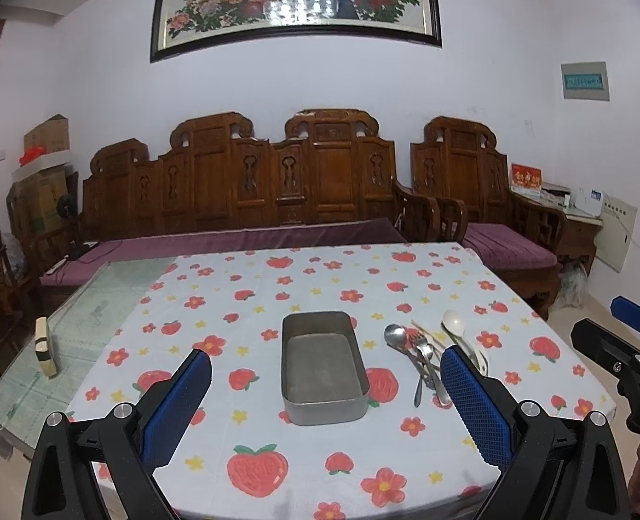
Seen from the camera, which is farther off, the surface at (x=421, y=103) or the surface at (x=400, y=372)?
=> Between the surface at (x=421, y=103) and the surface at (x=400, y=372), the one lying at greater depth is the surface at (x=421, y=103).
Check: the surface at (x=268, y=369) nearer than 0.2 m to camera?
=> No
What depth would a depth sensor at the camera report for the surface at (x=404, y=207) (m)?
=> From where the picture was taken, the surface at (x=404, y=207) is about 1.35 m away.
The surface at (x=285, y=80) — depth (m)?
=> The distance from the camera to the surface at (x=285, y=80) is 1.36 m.
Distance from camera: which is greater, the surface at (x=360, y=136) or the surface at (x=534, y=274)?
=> Seen from the camera, of the surface at (x=360, y=136) and the surface at (x=534, y=274) the further one is the surface at (x=360, y=136).
